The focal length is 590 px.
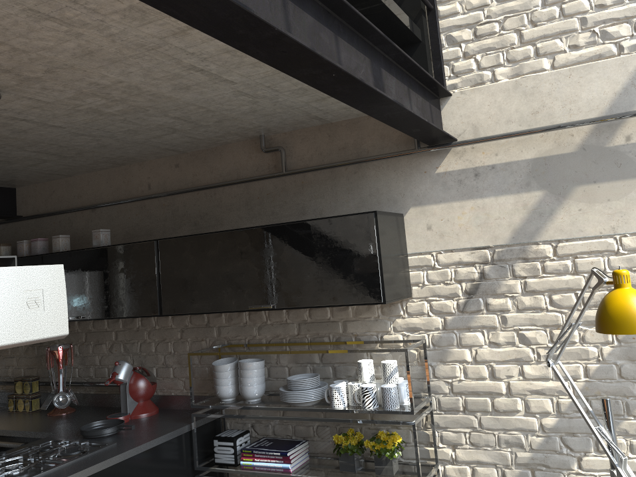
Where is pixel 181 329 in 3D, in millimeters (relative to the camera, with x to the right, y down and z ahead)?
(-831, 554, 3651)

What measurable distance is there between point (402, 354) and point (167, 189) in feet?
5.86

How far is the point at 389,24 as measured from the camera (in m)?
2.60

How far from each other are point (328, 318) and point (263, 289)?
0.46m

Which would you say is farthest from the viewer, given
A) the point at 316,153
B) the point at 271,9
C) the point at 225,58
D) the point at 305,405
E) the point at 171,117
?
the point at 316,153

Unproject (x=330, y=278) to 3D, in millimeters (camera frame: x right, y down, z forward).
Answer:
(61, 185, 2766)

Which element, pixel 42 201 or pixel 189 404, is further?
pixel 42 201

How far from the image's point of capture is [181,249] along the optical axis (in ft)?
10.4

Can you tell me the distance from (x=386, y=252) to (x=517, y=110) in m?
0.92

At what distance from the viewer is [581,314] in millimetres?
2167

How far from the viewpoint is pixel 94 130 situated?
2933 mm

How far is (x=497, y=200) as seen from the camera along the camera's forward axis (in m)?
2.79

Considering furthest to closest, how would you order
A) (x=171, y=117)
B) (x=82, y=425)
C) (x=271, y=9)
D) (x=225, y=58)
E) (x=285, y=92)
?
(x=82, y=425), (x=171, y=117), (x=285, y=92), (x=225, y=58), (x=271, y=9)

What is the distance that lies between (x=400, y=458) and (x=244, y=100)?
1.90 metres

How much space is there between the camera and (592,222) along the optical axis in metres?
2.61

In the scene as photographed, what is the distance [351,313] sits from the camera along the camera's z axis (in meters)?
3.14

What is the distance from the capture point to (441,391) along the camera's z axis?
115 inches

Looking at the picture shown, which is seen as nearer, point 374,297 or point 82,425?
point 374,297

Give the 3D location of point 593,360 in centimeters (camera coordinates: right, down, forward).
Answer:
(121, 54, 262)

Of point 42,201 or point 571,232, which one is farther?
point 42,201

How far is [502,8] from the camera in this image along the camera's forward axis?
277 centimetres

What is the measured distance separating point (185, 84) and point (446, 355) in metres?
1.76

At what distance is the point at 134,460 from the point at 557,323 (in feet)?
6.80
